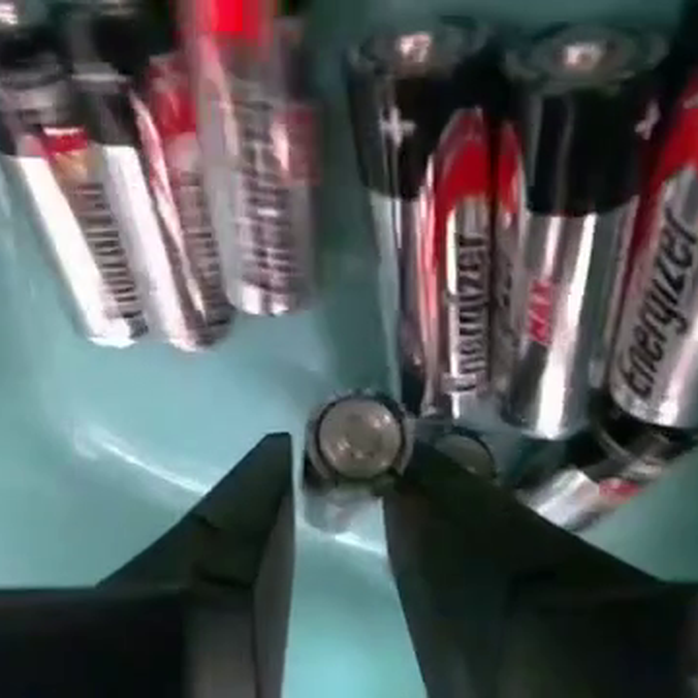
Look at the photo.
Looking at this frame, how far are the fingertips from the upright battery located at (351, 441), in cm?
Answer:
2 cm
